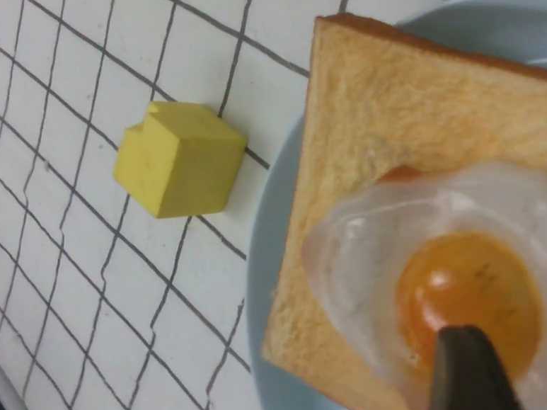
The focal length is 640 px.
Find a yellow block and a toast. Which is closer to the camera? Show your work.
Yellow block: at (182, 149), depth ≈ 24.8 cm
Toast: at (424, 106), depth ≈ 17.3 cm
Compare the depths: 17.3 < 24.8
Closer: toast
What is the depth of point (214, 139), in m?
0.26
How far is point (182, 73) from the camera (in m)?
0.30
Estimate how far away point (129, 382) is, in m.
0.35
